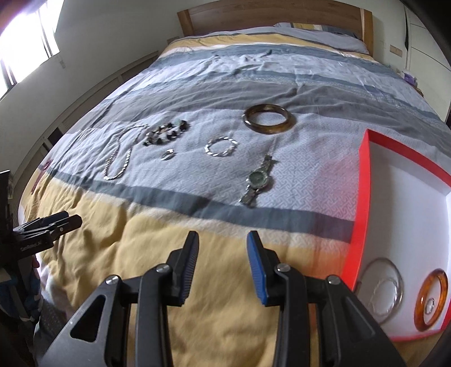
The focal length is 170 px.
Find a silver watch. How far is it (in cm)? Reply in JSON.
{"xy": [257, 180], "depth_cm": 18.3}
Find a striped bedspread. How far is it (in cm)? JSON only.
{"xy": [204, 80], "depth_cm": 41.3}
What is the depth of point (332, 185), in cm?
16.0
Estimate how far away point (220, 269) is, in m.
0.133
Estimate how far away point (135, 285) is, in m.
0.065
